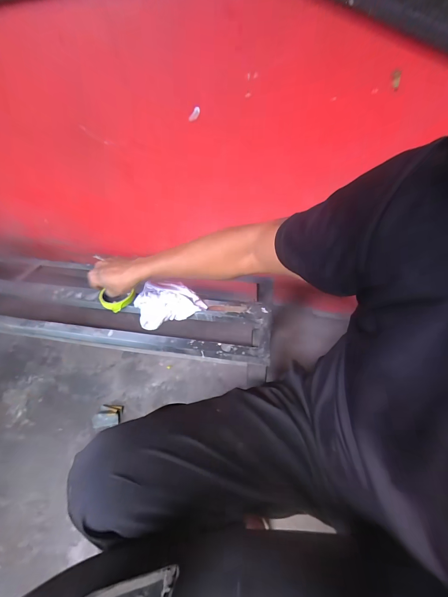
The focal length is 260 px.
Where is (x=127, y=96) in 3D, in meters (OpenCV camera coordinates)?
(-0.249, -0.522, 0.661)

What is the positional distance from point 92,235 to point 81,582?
4.272 feet

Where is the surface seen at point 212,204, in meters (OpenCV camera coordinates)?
(-0.051, -0.406, 1.106)

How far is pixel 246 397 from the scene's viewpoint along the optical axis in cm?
41.9

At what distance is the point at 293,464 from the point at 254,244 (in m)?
0.33

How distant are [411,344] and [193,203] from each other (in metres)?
1.03

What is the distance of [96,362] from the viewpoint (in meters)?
0.96

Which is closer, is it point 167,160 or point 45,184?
point 167,160

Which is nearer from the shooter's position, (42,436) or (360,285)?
(360,285)

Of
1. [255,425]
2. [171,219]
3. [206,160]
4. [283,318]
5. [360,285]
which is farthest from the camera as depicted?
[171,219]

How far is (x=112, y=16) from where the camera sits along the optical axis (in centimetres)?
48.5

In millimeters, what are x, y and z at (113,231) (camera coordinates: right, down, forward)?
(-548, -331, 1268)

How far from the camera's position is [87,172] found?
3.257 feet

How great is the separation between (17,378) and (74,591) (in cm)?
92.9

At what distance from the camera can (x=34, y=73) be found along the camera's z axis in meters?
0.76

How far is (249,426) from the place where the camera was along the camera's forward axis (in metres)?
0.38

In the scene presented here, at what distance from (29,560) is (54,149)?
4.019 feet

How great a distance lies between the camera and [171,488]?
30.5 cm

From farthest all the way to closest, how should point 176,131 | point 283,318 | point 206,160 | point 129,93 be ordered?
point 283,318 > point 206,160 > point 176,131 > point 129,93

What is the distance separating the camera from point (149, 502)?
295 millimetres

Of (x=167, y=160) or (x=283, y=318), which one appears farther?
(x=283, y=318)

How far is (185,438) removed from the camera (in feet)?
1.11

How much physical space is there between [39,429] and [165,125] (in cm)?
99.4
